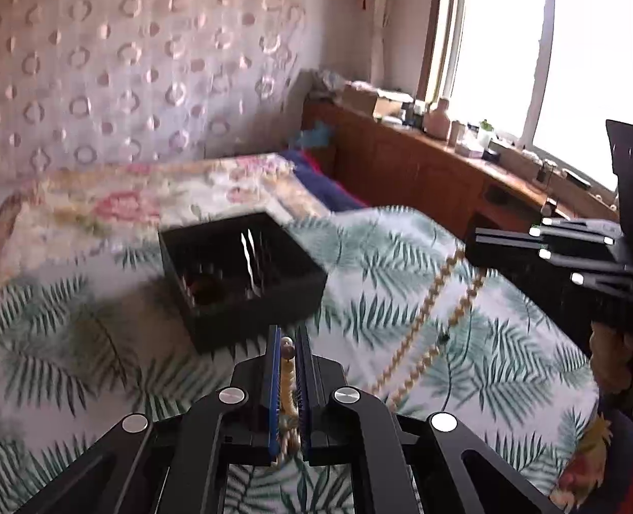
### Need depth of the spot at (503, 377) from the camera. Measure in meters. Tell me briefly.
Somewhere near 0.28 m.

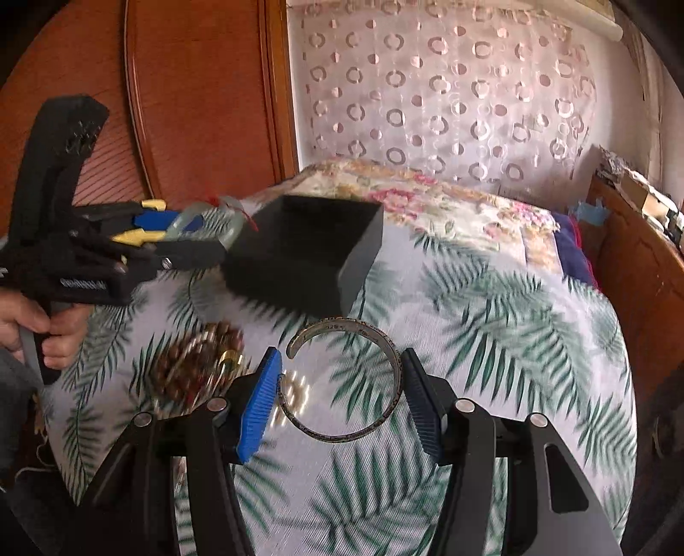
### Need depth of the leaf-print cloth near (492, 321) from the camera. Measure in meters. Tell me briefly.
Somewhere near 0.21 m.

